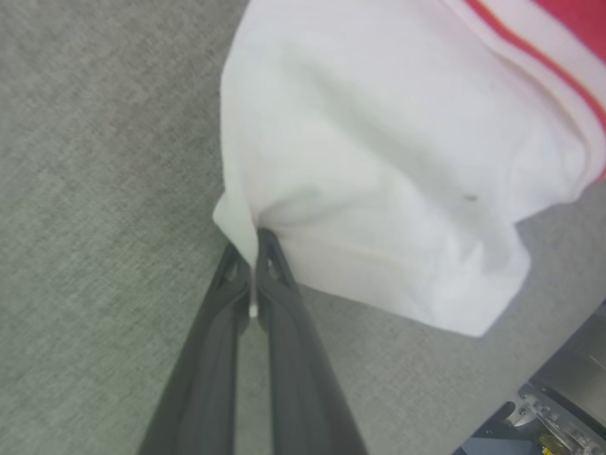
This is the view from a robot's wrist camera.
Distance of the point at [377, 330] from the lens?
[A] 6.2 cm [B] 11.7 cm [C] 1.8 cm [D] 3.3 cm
B
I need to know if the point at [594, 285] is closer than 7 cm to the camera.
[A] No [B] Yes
A
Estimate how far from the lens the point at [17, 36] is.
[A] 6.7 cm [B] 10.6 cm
A
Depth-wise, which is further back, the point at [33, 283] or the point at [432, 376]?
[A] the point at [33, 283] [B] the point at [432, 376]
B
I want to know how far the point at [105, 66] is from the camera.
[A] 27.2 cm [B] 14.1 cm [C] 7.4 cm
C
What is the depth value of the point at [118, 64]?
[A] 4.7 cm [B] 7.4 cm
B
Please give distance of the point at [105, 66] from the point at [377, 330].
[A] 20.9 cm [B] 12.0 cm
B
